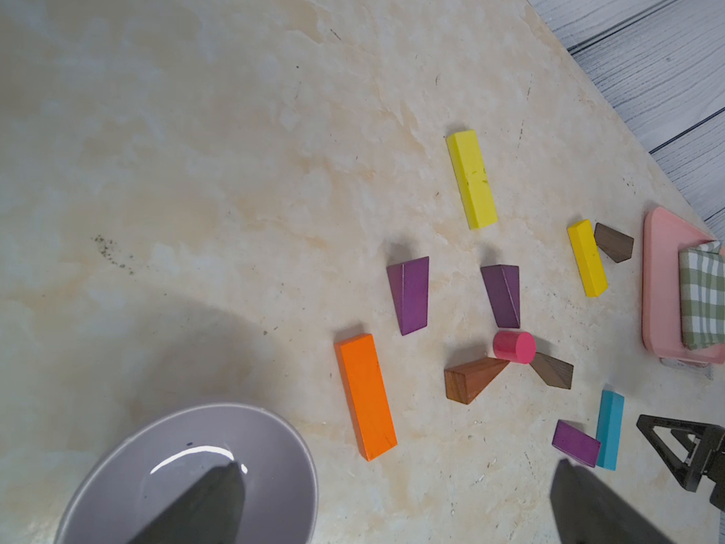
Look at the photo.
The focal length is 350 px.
<question>Going by the photo, to move the teal bar seen at (612, 402) to where the orange bar seen at (356, 350) is, would you go right or left?</question>
<answer>left</answer>
<question>Moving the teal bar seen at (612, 402) so it sits at the orange bar seen at (356, 350): farther from the camera, or closer to the camera?</question>
<answer>closer</answer>
<question>The orange bar seen at (356, 350) is fixed in place. Closer to the camera or farther from it: which way does the pink tray seen at (671, 233) have to go to reach it?</question>
<answer>closer</answer>
